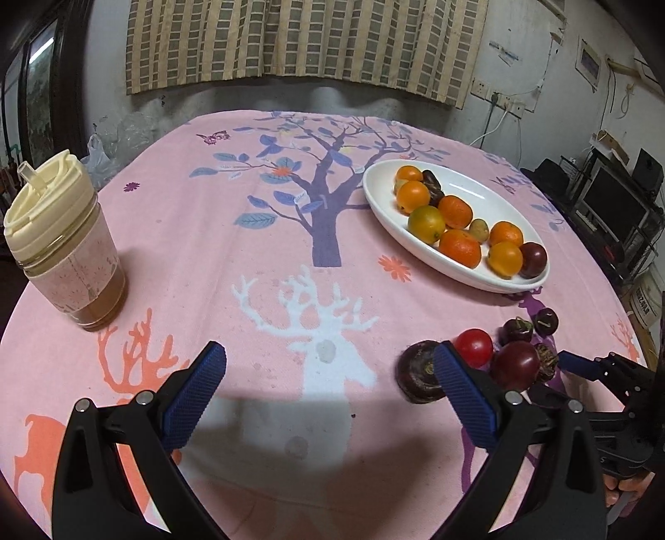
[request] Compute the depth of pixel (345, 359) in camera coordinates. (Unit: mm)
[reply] 160 mm
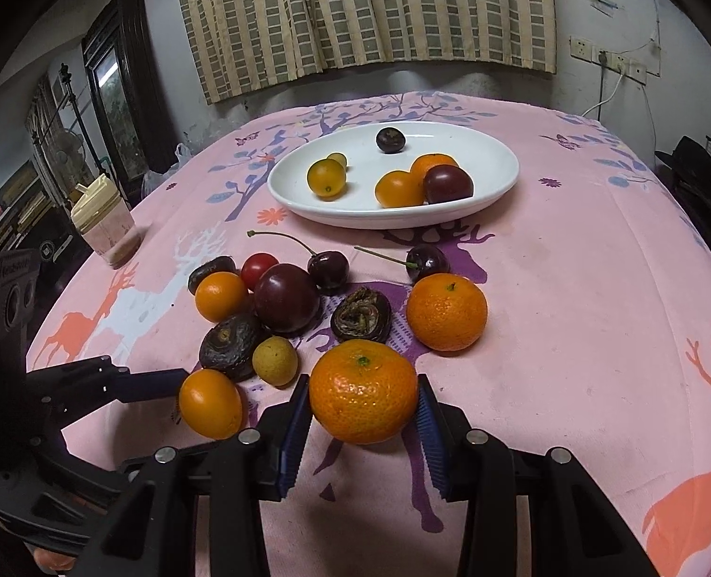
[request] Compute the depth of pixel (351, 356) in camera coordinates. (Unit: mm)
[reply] 105 mm
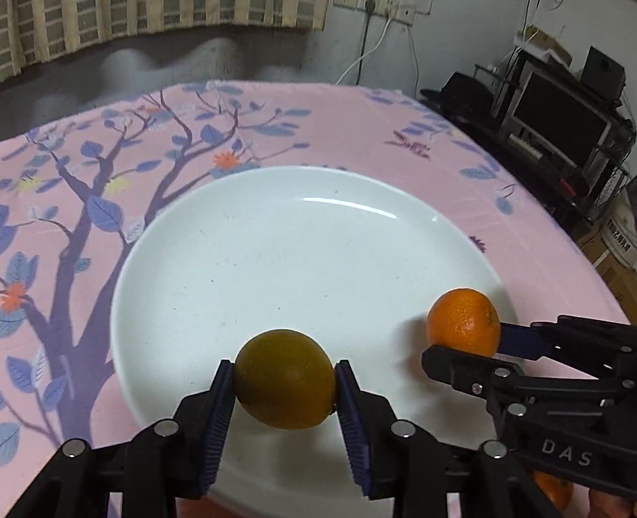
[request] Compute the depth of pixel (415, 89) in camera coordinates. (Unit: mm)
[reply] 1105 mm
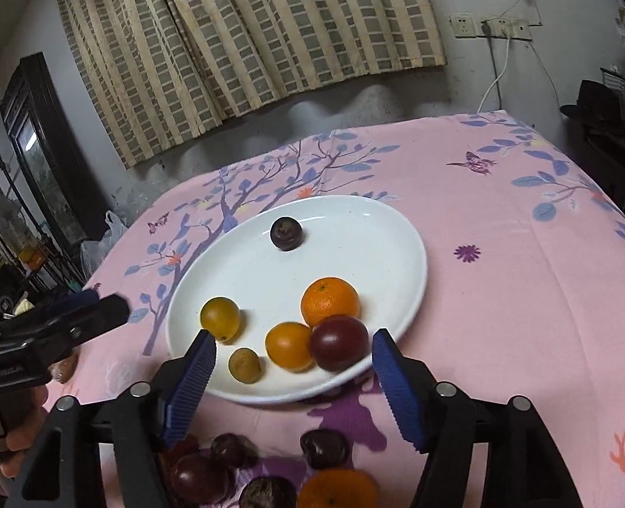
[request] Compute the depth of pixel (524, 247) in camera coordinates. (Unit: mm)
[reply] 208 mm
